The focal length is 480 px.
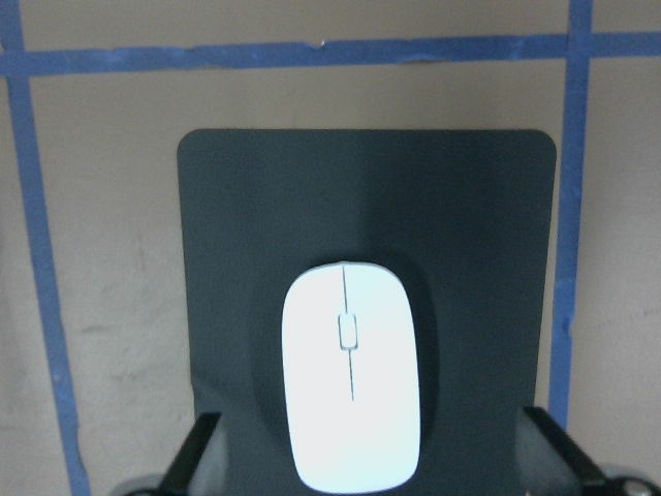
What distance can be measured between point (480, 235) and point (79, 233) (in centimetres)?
18.0

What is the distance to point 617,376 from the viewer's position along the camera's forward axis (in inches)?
9.03

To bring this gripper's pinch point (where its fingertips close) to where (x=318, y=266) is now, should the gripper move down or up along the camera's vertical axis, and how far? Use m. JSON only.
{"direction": "up", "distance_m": 0.049}

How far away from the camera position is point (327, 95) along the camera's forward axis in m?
0.203

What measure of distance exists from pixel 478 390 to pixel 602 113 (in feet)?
0.446

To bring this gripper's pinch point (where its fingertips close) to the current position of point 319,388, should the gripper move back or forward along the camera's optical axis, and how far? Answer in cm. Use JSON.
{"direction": "forward", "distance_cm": 4.2}

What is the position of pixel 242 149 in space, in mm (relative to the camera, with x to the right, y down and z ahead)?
(-39, -42, 207)

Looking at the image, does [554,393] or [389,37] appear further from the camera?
[554,393]

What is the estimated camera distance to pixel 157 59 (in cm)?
20.0

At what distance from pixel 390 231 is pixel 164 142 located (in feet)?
0.347

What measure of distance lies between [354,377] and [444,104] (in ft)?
0.398

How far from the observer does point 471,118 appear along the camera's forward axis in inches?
8.07

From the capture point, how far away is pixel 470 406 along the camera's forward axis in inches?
9.10

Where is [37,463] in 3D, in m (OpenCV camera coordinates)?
(-0.147, 0.108, 0.238)

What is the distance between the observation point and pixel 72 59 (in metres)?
0.200

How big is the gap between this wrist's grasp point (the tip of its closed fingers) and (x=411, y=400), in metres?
0.050

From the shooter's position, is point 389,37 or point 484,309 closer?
point 389,37

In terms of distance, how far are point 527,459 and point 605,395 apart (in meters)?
0.121

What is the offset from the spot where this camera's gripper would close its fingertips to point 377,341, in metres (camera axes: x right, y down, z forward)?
(0.007, -0.019, 0.040)

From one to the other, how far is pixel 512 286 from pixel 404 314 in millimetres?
56

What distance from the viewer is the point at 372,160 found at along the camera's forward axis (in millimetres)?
208

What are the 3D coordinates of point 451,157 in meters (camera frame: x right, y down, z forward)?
(0.051, -0.039, 0.208)

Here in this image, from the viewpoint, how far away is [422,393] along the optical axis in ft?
0.753

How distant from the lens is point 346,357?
0.658ft

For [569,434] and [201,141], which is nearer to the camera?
[201,141]
